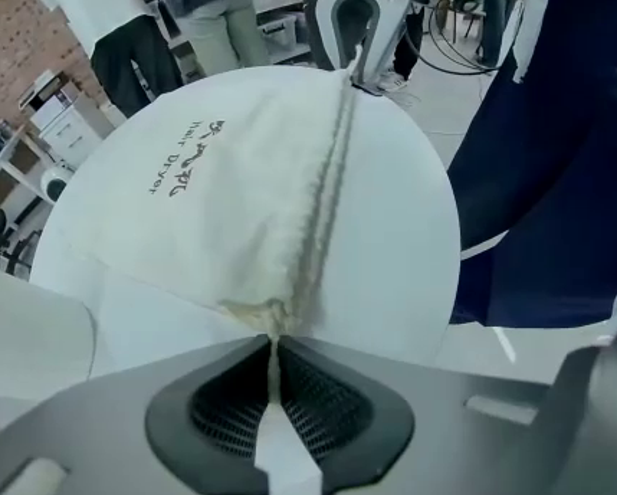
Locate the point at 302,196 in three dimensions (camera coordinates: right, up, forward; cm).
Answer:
(-0.4, 3.7, 15.5)

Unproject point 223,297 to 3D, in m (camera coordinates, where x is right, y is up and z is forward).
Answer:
(-0.055, -0.034, 0.135)

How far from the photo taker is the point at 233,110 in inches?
8.13

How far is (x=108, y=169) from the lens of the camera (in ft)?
0.693

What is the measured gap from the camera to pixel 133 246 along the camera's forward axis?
0.159 meters

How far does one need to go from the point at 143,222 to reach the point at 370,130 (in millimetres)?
232

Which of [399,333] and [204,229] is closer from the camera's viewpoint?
[399,333]

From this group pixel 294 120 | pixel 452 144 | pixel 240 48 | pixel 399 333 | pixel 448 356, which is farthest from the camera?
pixel 452 144

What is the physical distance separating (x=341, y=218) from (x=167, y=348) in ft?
0.511

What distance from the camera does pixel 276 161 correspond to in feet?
0.564

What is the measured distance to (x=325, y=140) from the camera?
17.3 centimetres

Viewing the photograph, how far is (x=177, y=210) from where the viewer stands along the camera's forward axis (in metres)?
0.165

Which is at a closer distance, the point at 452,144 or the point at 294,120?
the point at 294,120

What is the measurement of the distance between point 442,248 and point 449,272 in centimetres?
1.7

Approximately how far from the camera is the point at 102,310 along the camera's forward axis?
138 mm

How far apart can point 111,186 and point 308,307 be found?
0.899 feet

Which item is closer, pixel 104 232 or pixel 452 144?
pixel 104 232

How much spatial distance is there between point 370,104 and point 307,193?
13.5cm

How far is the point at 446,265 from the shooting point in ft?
0.445

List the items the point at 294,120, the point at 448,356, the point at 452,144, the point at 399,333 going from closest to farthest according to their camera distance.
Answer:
the point at 399,333, the point at 294,120, the point at 448,356, the point at 452,144

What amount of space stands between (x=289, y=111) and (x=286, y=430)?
0.856ft

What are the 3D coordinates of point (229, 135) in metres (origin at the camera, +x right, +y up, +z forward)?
(-0.077, 0.112, 0.191)

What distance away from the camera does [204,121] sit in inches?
8.09
